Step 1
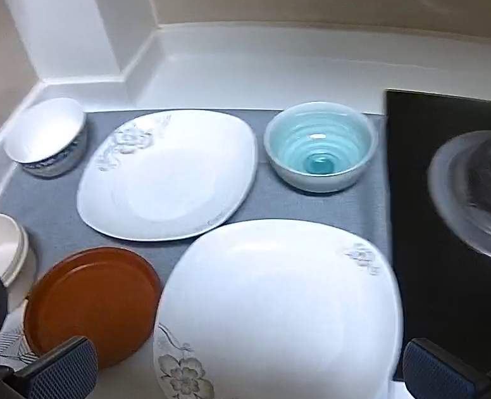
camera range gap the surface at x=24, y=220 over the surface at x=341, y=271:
11.5 cm
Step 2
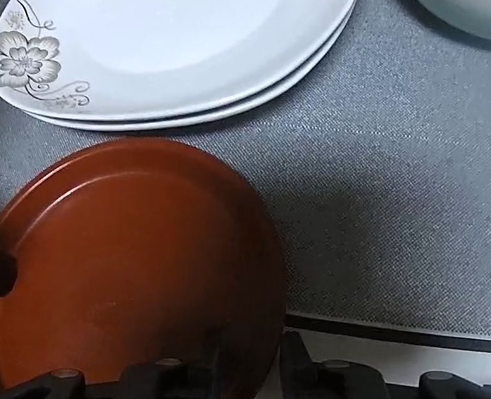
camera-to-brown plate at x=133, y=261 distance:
17.5 cm
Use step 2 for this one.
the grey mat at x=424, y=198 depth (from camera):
18.2 cm
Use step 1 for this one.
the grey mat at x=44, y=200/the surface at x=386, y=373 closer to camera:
the surface at x=386, y=373
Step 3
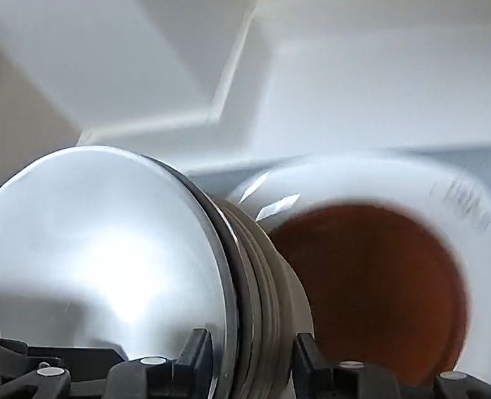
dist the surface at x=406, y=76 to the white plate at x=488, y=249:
19.0 cm
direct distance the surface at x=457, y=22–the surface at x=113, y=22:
30.4 cm
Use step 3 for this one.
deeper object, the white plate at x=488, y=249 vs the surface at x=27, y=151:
the surface at x=27, y=151
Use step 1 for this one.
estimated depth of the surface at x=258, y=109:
62.4 cm
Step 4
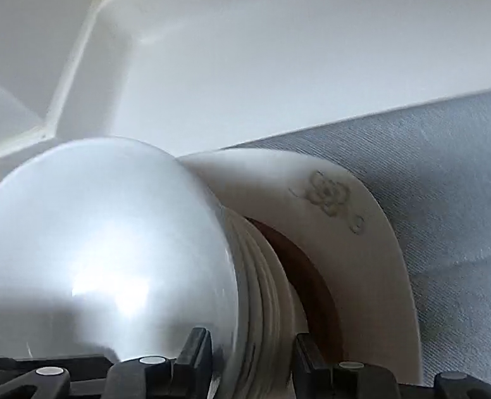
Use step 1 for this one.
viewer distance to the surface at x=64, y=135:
57.1 cm
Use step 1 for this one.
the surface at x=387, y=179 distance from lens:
52.3 cm
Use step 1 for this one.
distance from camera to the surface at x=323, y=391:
37.4 cm
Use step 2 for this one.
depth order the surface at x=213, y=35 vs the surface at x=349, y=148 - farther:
the surface at x=213, y=35
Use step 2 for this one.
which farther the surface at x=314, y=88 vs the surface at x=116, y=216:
the surface at x=314, y=88
